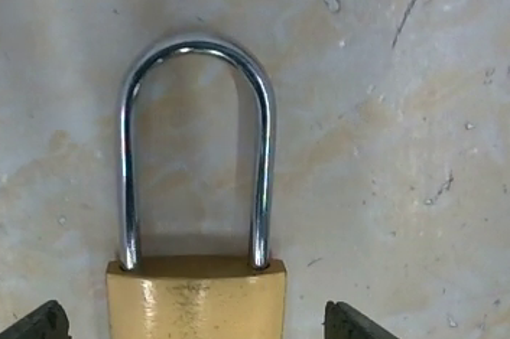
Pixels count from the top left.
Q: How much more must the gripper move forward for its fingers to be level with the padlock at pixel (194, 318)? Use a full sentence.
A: Measured along the approach axis, the fingertips are short of the padlock at pixel (194, 318) by 14 millimetres.
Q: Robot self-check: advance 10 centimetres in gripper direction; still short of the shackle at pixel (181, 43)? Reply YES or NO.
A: NO
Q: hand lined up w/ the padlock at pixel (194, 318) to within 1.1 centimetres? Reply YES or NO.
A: NO
